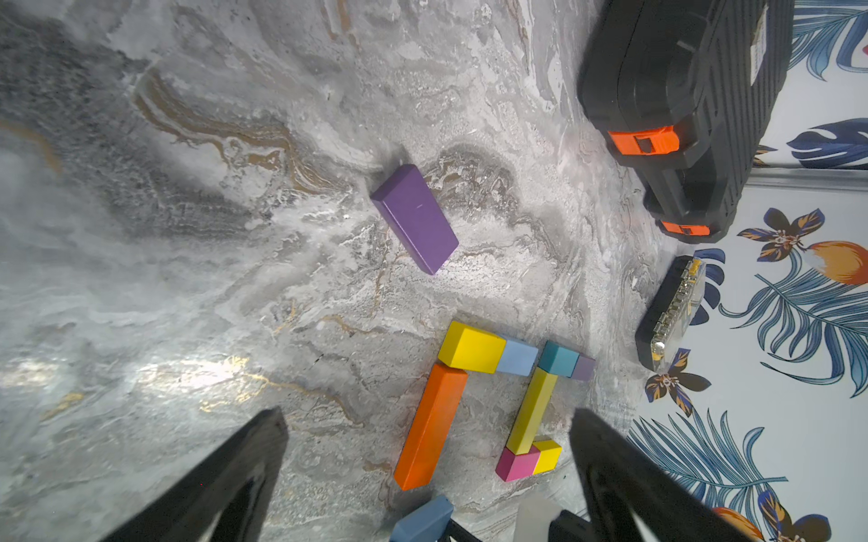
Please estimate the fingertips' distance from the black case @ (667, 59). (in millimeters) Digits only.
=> 272
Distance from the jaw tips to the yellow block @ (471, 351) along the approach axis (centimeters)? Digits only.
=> 11.8
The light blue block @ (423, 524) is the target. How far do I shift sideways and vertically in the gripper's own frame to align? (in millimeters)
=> left: 3, down: 203
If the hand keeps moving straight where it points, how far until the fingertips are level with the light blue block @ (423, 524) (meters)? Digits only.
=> 0.065
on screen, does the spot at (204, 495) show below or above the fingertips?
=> below
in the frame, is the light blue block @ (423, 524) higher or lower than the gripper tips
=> lower
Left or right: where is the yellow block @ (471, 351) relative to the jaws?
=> right
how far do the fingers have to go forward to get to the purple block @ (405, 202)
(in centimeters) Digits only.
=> 10.2
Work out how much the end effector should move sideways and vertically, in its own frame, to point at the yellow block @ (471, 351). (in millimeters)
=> right: 35, down: 80
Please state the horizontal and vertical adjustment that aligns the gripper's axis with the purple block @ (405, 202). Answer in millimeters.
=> left: 12, up: 37
